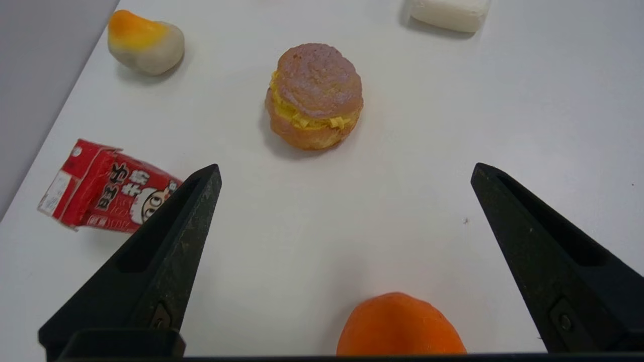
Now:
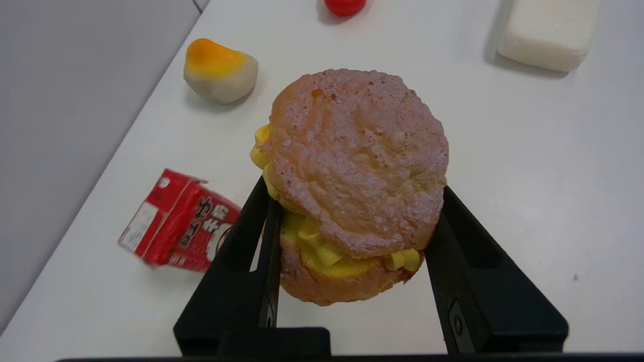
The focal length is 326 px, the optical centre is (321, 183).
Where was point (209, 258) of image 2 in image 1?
[134, 219]
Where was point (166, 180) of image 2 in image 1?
[78, 149]
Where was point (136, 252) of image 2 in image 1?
[53, 216]
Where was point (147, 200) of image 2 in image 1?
[62, 168]
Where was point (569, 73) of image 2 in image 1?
[475, 34]
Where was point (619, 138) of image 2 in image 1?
[512, 94]
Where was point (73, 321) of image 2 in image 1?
[22, 287]
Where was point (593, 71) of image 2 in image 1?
[495, 31]
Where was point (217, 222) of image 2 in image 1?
[138, 187]
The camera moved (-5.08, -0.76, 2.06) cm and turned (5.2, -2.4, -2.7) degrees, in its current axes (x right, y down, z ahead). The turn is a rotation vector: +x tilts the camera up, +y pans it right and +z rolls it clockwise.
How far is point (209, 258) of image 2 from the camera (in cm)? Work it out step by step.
Same point in image 1: (134, 219)
Lens distortion: small
With the camera's turn undone = (134, 219) rotated by (-5.2, 2.4, 2.7) degrees = (147, 240)
Disparity in x = 147 - 209 = -62 px
Pixels from centre = 147 - 321 = -174 px
Depth = (focal length × move right - pixels from centre × move ahead) / disparity = (326 × (-5.08) - (-174) × 2.06) / (-62) = (-1656.08 - (-358.44)) / (-62) = -1297.64 / (-62) = 20.9 cm
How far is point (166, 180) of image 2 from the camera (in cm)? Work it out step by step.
Same point in image 1: (78, 149)
Lens distortion: small
With the camera's turn undone = (78, 149) rotated by (-5.2, 2.4, 2.7) degrees = (101, 169)
Disparity in x = 101 - 166 = -65 px
Pixels from centre = 101 - 321 = -220 px
Depth = (focal length × move right - pixels from centre × move ahead) / disparity = (326 × (-5.08) - (-220) × 2.06) / (-65) = (-1656.08 - (-453.2)) / (-65) = -1202.88 / (-65) = 18.5 cm
